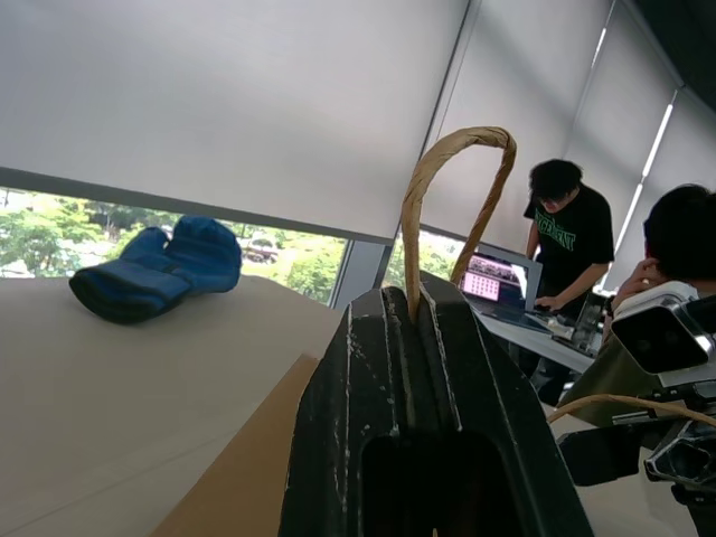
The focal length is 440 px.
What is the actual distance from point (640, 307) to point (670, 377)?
43 millimetres

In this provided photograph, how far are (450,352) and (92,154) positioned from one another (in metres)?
0.84

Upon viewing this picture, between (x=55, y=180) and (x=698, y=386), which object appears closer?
(x=698, y=386)

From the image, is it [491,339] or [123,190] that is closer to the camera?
[491,339]

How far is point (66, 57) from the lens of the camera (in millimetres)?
671

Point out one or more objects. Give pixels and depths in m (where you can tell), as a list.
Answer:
- table (123, 380)
- blue boxing glove (156, 271): 0.616 m
- brown paper loop handle (454, 190)
- laptop (500, 284)

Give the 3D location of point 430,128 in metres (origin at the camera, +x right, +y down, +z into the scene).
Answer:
(0.213, -0.426, 1.324)

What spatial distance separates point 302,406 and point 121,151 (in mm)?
848

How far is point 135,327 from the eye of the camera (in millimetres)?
537

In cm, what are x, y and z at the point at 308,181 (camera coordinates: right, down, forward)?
(-12.4, -21.8, 109.1)

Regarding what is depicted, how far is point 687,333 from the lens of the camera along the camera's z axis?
243 mm

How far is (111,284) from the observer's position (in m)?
0.53

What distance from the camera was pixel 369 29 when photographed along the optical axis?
41.85 inches

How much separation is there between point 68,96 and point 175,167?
0.686ft

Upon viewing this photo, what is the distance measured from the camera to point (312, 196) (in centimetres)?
111.6

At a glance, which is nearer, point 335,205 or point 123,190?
point 123,190

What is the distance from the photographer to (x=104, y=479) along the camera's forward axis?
0.930ft

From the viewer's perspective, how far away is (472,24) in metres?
1.30
